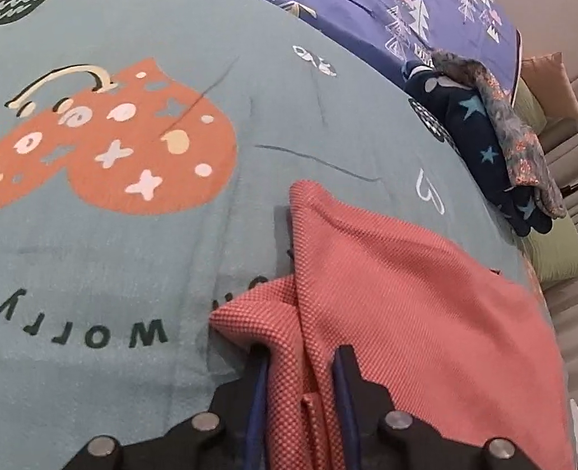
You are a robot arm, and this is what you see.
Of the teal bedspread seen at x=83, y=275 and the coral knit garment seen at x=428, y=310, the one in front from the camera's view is the teal bedspread.
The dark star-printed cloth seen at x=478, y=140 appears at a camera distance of 42.5 cm.
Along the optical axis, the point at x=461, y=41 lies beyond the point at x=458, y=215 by 55.6 cm.
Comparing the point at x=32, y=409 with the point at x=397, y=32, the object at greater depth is the point at x=397, y=32.
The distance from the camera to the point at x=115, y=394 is 9.2 cm.
